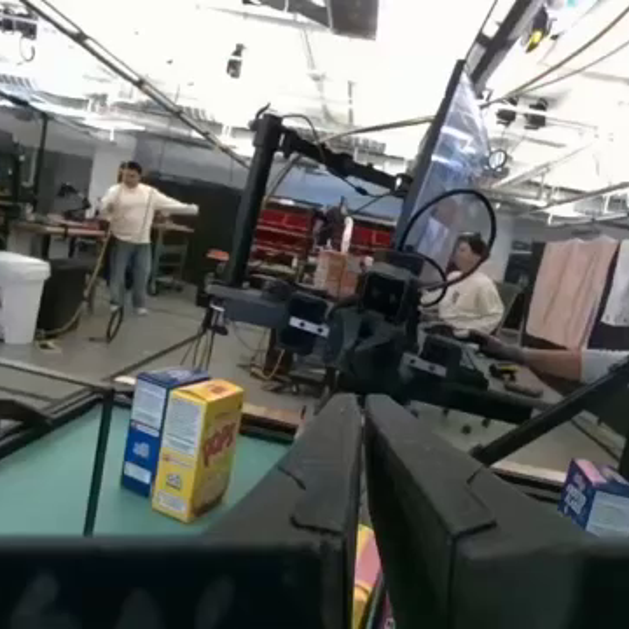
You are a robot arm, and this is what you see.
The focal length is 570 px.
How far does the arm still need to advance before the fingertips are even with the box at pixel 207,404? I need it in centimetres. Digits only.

36.7

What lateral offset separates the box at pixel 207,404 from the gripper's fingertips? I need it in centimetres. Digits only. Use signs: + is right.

-10.7

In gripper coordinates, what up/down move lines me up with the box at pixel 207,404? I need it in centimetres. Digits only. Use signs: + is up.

-19.5

